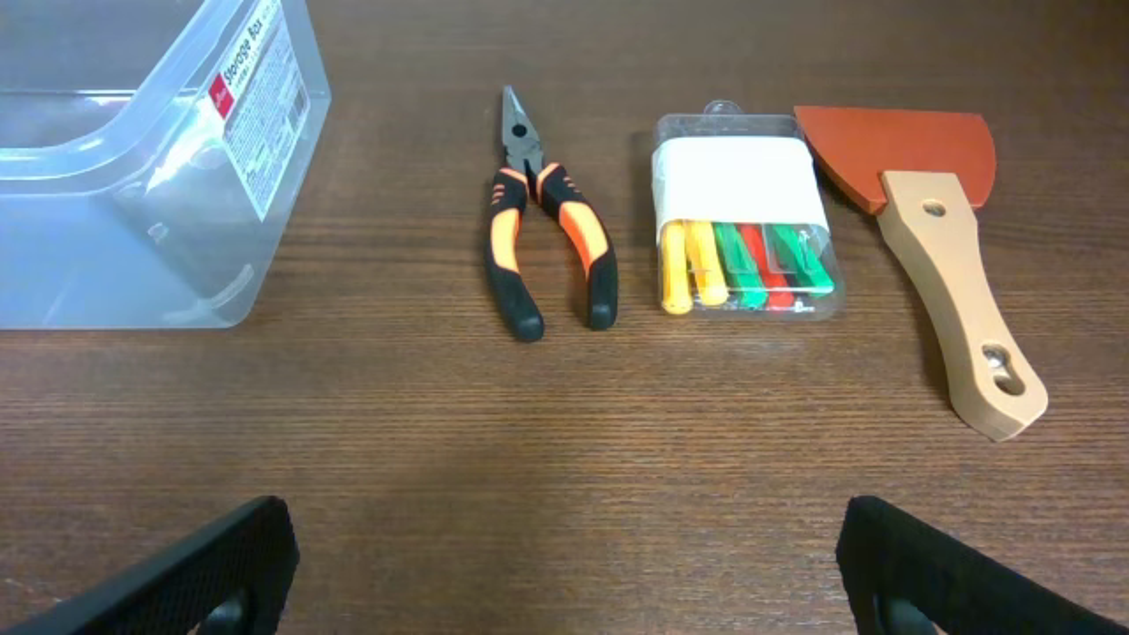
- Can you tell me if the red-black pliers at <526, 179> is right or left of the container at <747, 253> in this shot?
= left
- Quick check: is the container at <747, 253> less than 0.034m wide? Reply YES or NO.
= NO
